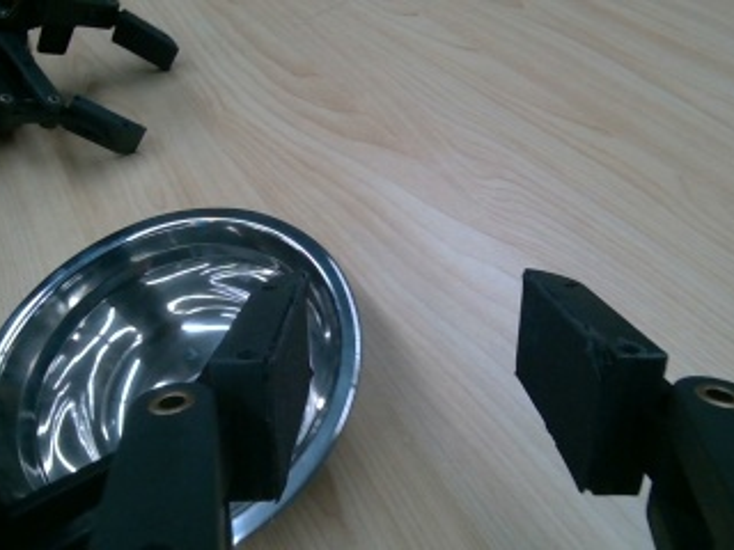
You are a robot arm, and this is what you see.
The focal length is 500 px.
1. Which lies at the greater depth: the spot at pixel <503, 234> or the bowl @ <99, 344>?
spot at pixel <503, 234>
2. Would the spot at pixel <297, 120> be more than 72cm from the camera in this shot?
No.
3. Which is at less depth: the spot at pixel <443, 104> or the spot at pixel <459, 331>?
spot at pixel <459, 331>
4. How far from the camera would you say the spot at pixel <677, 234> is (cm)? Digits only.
23.5
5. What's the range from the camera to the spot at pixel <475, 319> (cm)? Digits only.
22.2
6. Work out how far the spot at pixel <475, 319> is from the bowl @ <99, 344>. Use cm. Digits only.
15.9
